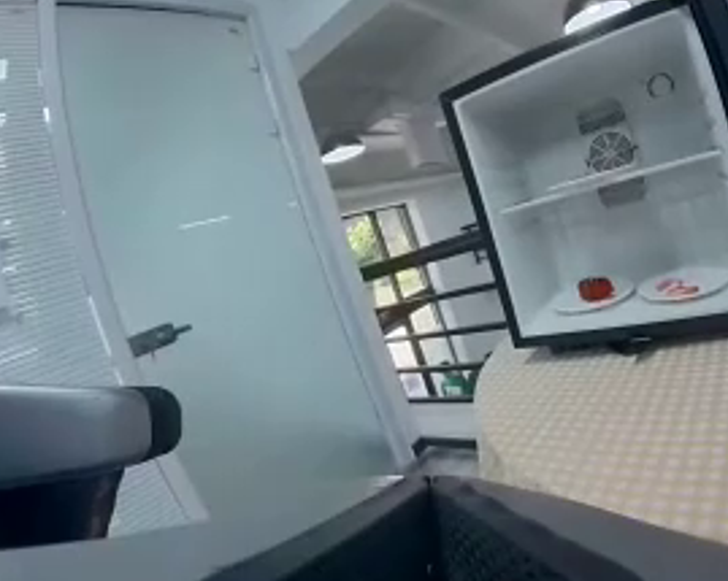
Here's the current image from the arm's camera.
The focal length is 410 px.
depth reading for the spot at pixel column 96, row 47 = 1.3 m
depth of the spot at pixel column 150, row 374 = 1.3 m
proximity winner the spot at pixel column 510, row 6 vs the spot at pixel column 223, row 360 = the spot at pixel column 223, row 360
straight-line distance the spot at pixel column 96, row 47 to the spot at pixel column 437, row 206 = 3.7 m
